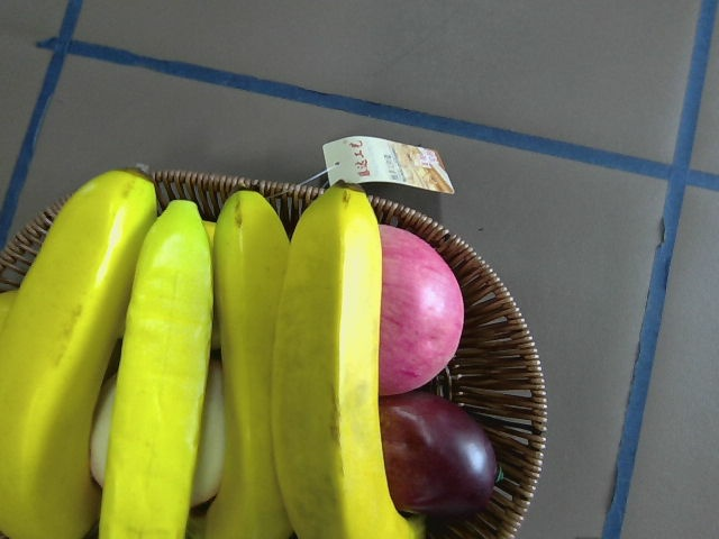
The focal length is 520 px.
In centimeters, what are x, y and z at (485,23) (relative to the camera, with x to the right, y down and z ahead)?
(8.0, -15.6, 33.2)

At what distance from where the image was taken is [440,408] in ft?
0.84

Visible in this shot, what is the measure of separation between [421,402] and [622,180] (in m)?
0.19

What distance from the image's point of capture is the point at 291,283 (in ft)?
0.70

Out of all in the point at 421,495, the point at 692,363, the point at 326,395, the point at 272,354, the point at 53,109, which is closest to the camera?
the point at 326,395

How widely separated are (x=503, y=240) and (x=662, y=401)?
132 millimetres

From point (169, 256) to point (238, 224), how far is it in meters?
0.03

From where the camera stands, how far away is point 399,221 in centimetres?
28.4

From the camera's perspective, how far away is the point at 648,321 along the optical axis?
0.31m

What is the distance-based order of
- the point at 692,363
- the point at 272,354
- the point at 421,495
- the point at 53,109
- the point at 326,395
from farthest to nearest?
the point at 53,109
the point at 692,363
the point at 421,495
the point at 272,354
the point at 326,395

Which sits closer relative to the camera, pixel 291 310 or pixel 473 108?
pixel 291 310

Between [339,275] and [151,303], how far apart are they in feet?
0.26

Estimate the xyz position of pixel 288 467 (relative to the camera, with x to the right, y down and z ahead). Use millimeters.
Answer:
(-29, 79, 205)

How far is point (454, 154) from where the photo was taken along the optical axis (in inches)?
12.77

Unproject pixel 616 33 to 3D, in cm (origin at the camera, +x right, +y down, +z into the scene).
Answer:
(16.2, -14.9, 32.8)

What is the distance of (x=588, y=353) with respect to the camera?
310 millimetres

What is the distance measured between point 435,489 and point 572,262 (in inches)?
6.28

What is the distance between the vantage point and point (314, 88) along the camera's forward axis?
13.03 inches

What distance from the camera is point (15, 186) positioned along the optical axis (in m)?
0.33

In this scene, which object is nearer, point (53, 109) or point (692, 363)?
point (692, 363)

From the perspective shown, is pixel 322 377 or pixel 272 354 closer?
pixel 322 377

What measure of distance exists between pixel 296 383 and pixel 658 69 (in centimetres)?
29.8

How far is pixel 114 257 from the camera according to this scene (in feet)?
0.72
